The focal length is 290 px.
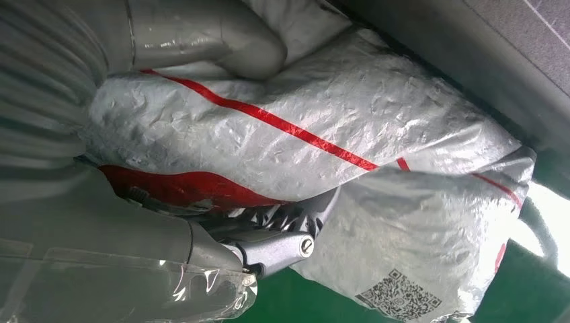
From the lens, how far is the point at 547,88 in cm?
11.3

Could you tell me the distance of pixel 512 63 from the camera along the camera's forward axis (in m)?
0.104

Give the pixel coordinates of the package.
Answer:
(323, 155)
